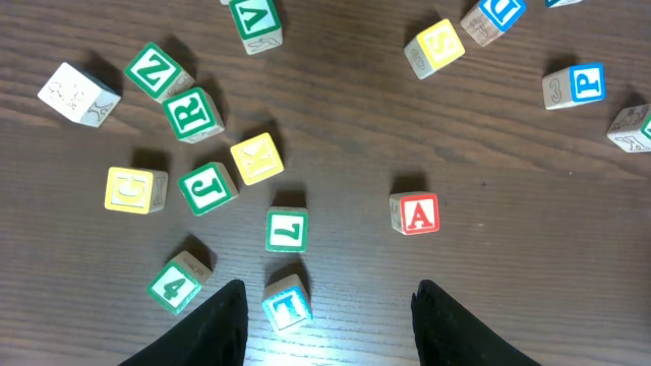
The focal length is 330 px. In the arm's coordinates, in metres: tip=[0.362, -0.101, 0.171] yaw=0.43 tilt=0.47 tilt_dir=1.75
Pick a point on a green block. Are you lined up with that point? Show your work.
Green block: at (288, 219)
Going straight down, the gripper lands at: (301, 227)
Error right in the picture ≈ -0.009 m
Error up in the picture ≈ 0.006 m
Picture right, in the arm's axes = (cos(yaw), sin(yaw)) = (cos(0.43), sin(0.43)) = (0.909, 0.417)
Picture up, in the arm's axes = (-sin(yaw), cos(yaw)) = (-0.417, 0.909)
Move = error right × picture right + error up × picture up = -0.009 × (0.909, 0.417) + 0.006 × (-0.417, 0.909) = (-0.011, 0.002) m
New position = tip + move = (0.362, -0.101) + (-0.011, 0.002) = (0.351, -0.099) m
Length of the move = √((-0.011)² + 0.002²) = 0.011 m
Lined up (within 0.02 m)? 0.011 < 0.02, so yes
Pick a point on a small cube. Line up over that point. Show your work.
Small cube: at (286, 301)
Going straight down, the gripper lands at: (301, 227)
Error right in the picture ≈ -0.010 m
Error up in the picture ≈ -0.055 m
Picture right, in the arm's axes = (cos(yaw), sin(yaw)) = (cos(0.43), sin(0.43)) = (0.909, 0.417)
Picture up, in the arm's axes = (-sin(yaw), cos(yaw)) = (-0.417, 0.909)
Move = error right × picture right + error up × picture up = -0.010 × (0.909, 0.417) + (-0.055) × (-0.417, 0.909) = (0.014, -0.054) m
New position = tip + move = (0.362, -0.101) + (0.014, -0.054) = (0.376, -0.155) m
Length of the move = √(0.014² + (-0.054)²) = 0.056 m
Lined up to begin with (within 0.02 m)? 0.056 ≥ 0.02, so no
